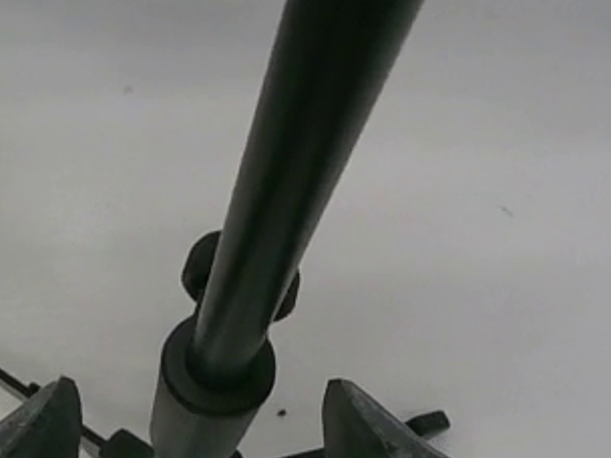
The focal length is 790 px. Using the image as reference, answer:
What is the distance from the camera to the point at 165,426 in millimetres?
145

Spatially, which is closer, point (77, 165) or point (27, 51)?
point (77, 165)

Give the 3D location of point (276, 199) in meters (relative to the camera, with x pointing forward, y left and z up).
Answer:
(0.084, 0.003, 0.003)

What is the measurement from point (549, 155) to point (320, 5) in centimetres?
34.4

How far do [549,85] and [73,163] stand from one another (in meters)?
0.239

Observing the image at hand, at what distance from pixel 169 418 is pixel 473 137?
0.275 m

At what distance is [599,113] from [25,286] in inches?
11.40

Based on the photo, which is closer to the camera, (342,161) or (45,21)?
(342,161)

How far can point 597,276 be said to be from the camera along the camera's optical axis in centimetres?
35.7

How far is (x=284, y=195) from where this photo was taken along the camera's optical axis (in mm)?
83

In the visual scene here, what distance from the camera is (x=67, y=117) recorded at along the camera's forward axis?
33.6 centimetres

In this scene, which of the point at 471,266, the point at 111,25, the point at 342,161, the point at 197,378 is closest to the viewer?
the point at 342,161

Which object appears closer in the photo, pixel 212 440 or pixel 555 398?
pixel 212 440

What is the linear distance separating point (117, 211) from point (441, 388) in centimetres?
14.7

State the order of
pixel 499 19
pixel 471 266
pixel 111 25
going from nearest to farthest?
pixel 471 266, pixel 111 25, pixel 499 19

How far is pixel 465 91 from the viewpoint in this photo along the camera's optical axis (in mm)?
398

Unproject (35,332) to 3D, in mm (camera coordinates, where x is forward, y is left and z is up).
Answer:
(282, 101, -38)

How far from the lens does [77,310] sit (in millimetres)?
291

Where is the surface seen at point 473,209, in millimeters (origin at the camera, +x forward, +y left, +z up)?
(361, -73, 8)

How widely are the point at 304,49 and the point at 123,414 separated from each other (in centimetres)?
23.1

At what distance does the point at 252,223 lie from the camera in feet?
0.295

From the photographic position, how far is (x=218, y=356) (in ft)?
0.397

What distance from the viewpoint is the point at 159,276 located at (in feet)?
1.006
